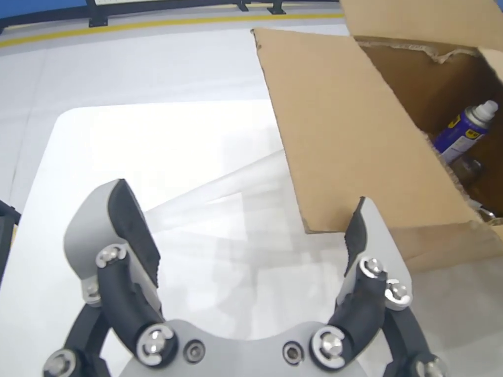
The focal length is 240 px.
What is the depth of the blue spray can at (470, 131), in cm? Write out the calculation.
Real size: about 4.3 cm
Endpoints: (457, 117), (478, 140)
Apparent size = sqrt((478 - 457)^2 + (140 - 117)^2) = 31 px
Distance from the camera = focal length * real size / apparent size = 240 * 4.3 / 31 = 33.3 cm
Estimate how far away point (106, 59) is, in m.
1.51
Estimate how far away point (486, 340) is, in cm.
24.6
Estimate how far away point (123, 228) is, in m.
0.09
